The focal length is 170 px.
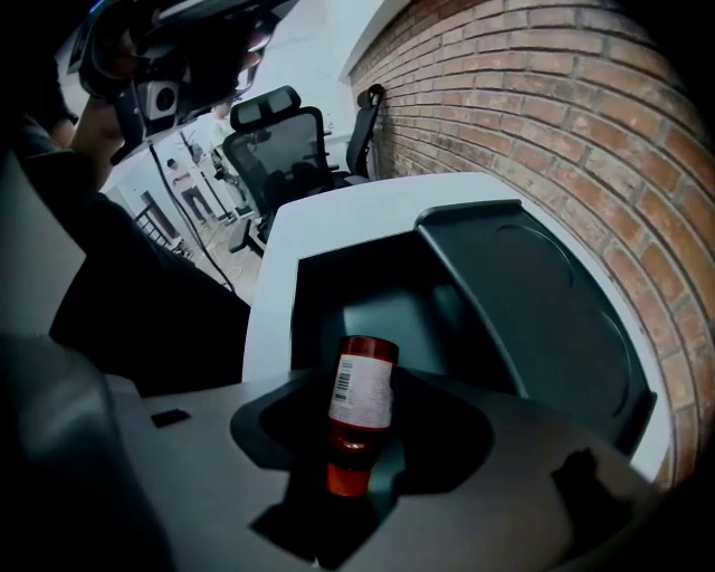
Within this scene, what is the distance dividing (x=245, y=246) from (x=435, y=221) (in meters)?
0.682

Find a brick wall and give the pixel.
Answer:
(604, 134)

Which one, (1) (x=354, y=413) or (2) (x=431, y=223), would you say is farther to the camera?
(2) (x=431, y=223)

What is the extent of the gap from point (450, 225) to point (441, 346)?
0.111m

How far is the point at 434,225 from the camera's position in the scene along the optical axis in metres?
0.136

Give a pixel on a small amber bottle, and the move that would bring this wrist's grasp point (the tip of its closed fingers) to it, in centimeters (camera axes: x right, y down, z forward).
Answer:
[362, 385], offset (0.7, 0.0, -2.5)

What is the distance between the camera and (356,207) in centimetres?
31.2

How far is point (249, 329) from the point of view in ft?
0.607

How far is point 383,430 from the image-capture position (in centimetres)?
7.3

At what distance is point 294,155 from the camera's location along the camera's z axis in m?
0.707

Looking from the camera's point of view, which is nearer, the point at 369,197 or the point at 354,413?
the point at 354,413

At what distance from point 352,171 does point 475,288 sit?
1.408 m

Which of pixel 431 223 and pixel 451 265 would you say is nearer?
pixel 451 265

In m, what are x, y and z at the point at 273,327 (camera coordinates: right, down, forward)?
(-0.104, 0.049, 0.182)

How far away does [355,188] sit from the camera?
0.373 metres

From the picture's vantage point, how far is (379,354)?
9.2 cm

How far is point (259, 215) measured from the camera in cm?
79.3

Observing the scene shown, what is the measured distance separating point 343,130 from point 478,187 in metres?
1.587

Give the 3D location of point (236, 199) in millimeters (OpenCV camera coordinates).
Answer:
(-1927, -1338, 2069)
